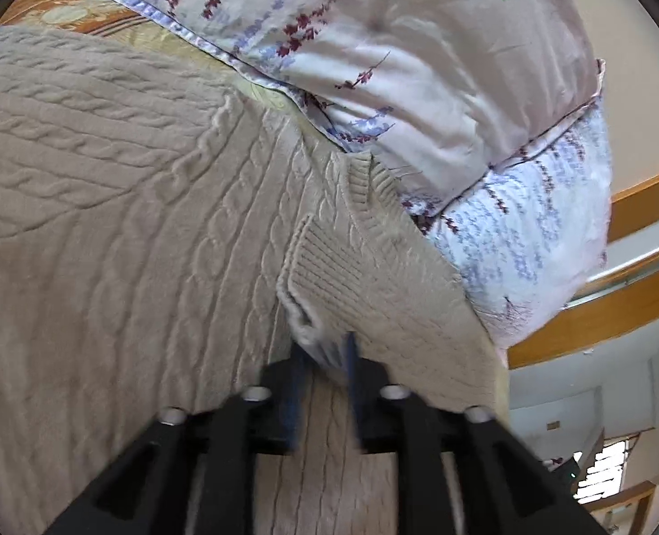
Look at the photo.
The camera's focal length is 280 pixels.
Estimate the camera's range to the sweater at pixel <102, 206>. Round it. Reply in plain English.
Measured from the camera, the sweater at pixel <102, 206> is 3 inches away.
